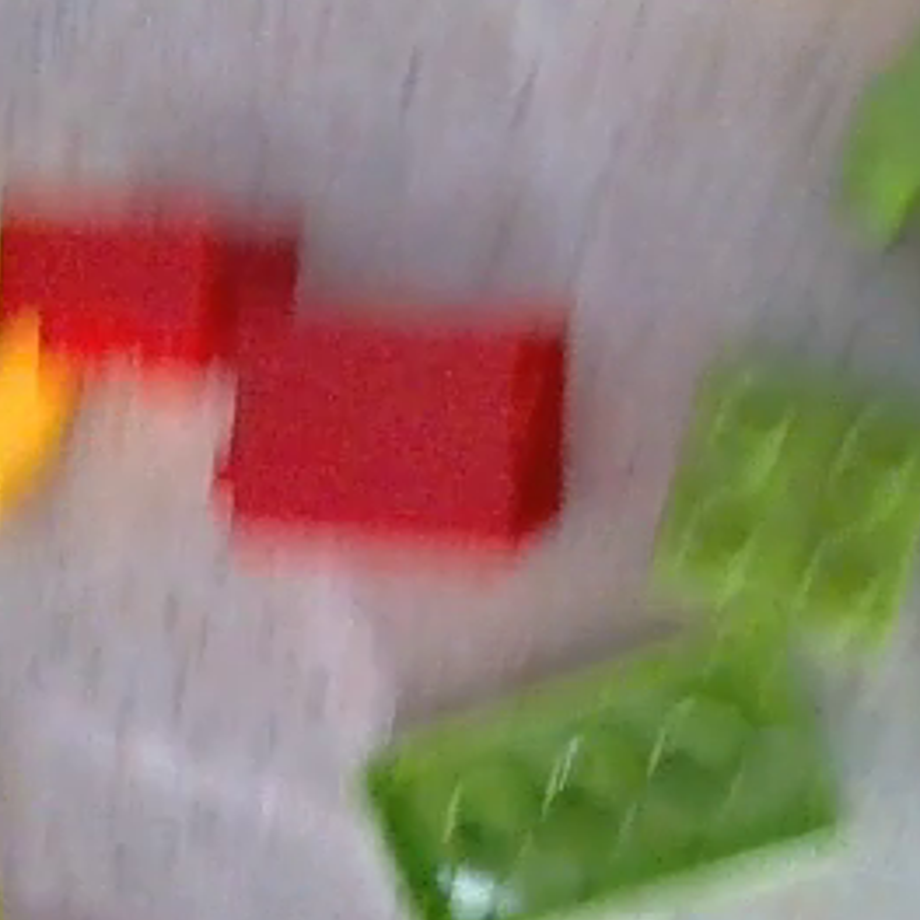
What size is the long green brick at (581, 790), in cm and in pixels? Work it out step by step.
Actual span ≈ 6.5 cm
Edges: (394, 853), (816, 712)
Span in pixels = sqrt((816 - 394)^2 + (853 - 712)^2) = 445 px
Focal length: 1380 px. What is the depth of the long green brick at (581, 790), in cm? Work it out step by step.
Depth = focal length * actual span / span in pixels = 1380 * 6.5 / 445 = 20.2 cm
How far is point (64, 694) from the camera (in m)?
0.224
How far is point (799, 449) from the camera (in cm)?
17.3
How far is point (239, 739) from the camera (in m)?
0.217
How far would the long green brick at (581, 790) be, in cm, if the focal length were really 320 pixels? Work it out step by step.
Depth = focal length * actual span / span in pixels = 320 * 6.5 / 445 = 4.7 cm
